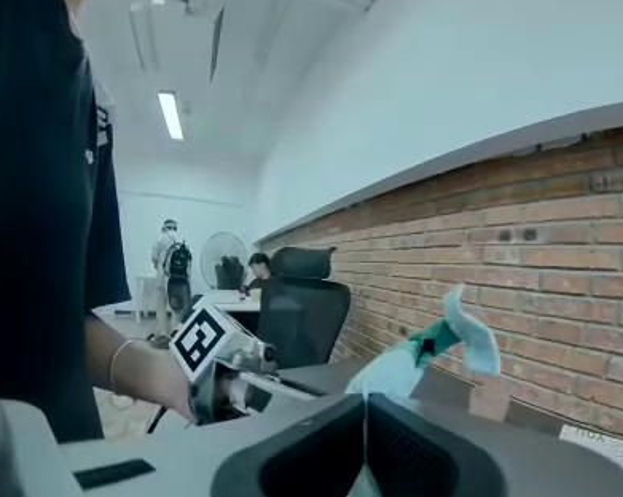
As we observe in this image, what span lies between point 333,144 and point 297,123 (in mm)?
1192

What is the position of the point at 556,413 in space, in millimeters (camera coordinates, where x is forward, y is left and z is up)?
(290, -546, -381)

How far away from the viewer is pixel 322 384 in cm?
60.6

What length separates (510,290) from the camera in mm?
478

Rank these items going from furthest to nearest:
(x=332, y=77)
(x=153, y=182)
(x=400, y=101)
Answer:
(x=153, y=182), (x=332, y=77), (x=400, y=101)

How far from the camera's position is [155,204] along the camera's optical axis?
3813 millimetres

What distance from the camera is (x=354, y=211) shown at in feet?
4.376

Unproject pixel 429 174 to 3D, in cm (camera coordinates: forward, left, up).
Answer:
(74.7, -39.3, 26.6)

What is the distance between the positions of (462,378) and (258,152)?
4.157m

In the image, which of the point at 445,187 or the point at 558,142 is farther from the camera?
the point at 445,187

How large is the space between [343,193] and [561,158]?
0.922 metres

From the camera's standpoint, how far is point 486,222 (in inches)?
22.53

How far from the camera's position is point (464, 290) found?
0.620m

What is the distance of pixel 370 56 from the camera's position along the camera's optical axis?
110.2 cm

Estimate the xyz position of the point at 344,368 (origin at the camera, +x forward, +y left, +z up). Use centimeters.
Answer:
(71.4, -9.6, -38.8)

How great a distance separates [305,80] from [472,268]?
8.610ft

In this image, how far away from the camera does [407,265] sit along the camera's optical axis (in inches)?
34.77

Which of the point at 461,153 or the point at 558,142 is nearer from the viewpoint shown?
the point at 558,142

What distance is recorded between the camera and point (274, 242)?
3.187 m

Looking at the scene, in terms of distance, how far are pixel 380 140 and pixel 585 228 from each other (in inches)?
31.01

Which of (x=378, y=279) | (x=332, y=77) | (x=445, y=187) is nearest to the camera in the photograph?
(x=445, y=187)

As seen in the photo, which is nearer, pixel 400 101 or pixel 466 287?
pixel 466 287

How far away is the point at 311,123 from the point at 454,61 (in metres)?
1.421
